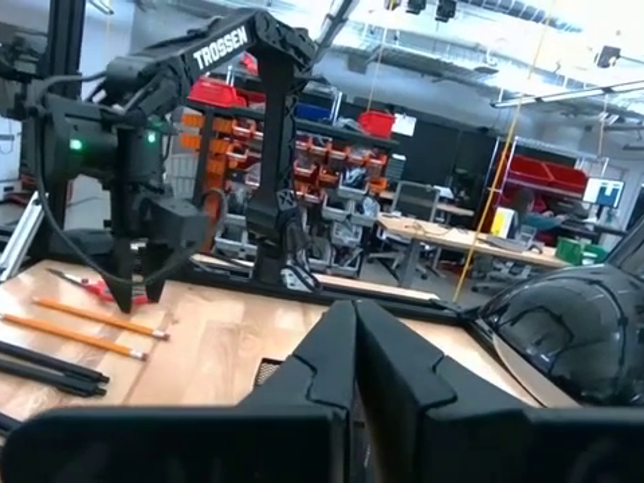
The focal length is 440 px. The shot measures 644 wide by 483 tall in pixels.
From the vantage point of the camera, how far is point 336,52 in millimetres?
4474

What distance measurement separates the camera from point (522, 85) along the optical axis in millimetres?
4435

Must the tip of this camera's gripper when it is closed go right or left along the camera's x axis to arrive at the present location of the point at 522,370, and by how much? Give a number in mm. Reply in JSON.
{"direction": "right", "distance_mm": 111}

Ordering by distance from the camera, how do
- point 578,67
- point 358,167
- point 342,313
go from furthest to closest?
point 578,67 > point 358,167 > point 342,313

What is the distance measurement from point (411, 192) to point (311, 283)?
312.1cm

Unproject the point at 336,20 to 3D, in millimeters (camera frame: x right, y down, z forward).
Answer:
(124, -1995, 3926)

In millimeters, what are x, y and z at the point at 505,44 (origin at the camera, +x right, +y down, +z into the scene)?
(1806, -1943, 4327)

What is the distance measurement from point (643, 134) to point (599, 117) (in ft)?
1.568

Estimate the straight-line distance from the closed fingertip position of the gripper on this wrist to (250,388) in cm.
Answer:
38.9

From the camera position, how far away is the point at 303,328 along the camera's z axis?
0.643 metres

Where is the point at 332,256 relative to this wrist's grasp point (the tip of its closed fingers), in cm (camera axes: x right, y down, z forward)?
(4.5, 6.5, 226.7)

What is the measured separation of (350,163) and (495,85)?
9.892 ft

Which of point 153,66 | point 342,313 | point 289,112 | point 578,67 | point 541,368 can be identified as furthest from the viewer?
point 578,67

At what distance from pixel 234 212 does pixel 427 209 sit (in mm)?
1917

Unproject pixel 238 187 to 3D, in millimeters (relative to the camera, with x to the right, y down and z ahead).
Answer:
(-492, -317, 2530)

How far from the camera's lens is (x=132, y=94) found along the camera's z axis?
1.408 feet

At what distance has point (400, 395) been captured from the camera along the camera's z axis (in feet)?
0.218

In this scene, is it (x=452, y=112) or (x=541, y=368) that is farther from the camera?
(x=452, y=112)

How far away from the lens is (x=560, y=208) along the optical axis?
3.829 meters

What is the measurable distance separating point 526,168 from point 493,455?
4254 millimetres

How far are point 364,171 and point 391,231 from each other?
400mm

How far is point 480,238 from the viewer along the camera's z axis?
8.567 ft

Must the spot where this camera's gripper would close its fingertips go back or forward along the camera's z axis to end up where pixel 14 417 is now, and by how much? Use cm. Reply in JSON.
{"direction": "forward", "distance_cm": 22.4}

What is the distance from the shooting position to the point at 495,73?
4.456 meters

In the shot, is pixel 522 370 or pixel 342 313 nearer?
pixel 342 313

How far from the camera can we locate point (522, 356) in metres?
0.256
